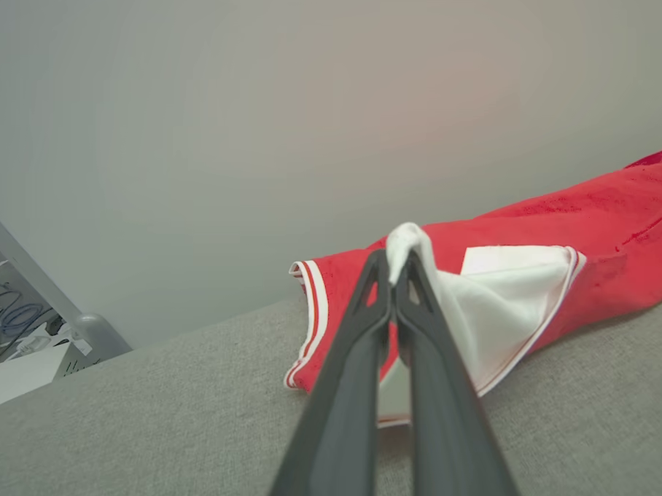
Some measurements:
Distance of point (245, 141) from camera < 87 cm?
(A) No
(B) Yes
B
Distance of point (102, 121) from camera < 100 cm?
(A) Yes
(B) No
A
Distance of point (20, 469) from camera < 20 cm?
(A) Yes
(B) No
B
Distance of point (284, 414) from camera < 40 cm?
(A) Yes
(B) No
A
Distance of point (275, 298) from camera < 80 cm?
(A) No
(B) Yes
B
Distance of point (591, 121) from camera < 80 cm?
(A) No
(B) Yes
B
